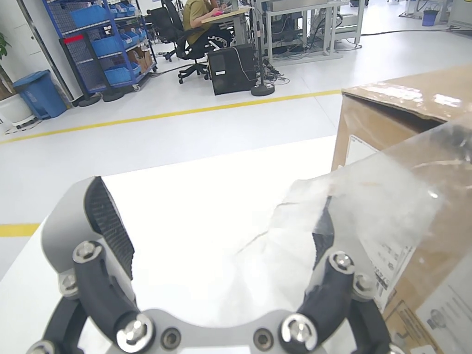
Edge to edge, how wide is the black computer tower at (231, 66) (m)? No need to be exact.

Probably around 0.5 m.

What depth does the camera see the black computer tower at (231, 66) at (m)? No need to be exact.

2.4 m.

